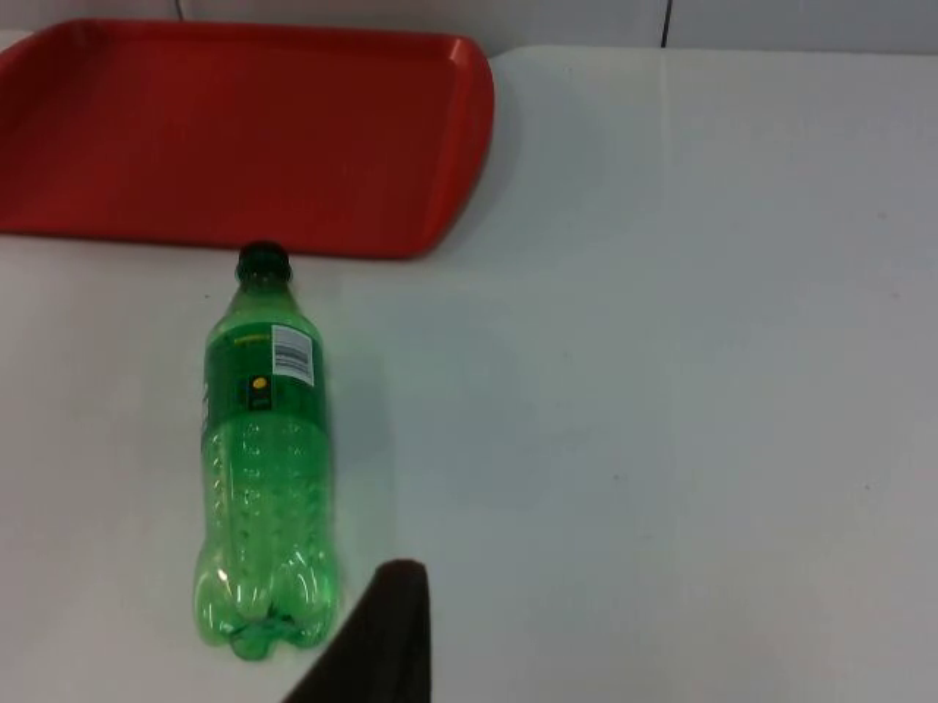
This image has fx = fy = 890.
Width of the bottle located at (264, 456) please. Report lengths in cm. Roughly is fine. It's about 6 centimetres across.
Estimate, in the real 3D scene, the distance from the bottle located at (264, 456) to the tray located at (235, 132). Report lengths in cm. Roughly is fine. Approximately 34 centimetres.
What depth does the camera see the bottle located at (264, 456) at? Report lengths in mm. It's 409 millimetres away.
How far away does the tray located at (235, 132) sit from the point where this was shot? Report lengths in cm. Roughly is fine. I'd estimate 66 centimetres.
